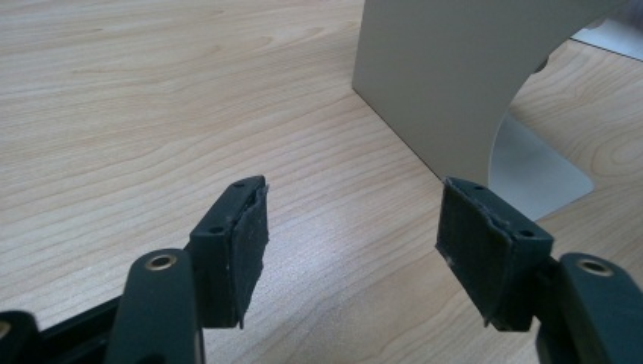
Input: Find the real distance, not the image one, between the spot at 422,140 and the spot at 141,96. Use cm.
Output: 17
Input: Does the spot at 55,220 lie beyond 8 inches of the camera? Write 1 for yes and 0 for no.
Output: 0
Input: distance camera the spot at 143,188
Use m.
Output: 0.16
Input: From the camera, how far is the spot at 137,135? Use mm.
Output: 181
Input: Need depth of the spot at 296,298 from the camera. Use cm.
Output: 13
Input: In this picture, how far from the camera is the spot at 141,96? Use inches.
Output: 8
